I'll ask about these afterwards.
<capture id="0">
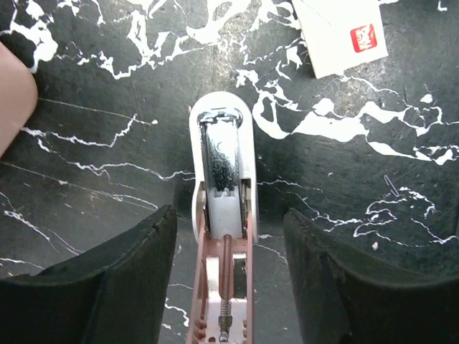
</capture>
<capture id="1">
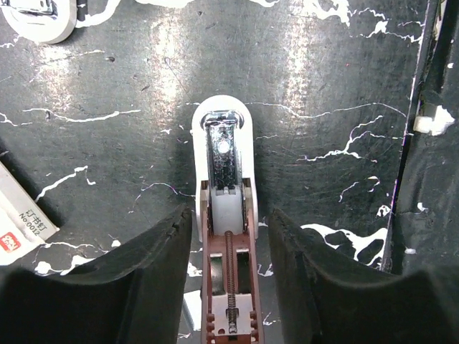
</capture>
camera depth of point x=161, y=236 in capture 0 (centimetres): 12
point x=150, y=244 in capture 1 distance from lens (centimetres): 9
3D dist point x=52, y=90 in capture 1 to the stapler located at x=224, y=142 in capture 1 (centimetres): 8
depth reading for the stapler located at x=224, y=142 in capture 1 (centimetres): 14
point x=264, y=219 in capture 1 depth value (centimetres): 16
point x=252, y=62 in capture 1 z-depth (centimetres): 14
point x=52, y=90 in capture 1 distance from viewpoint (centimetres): 14
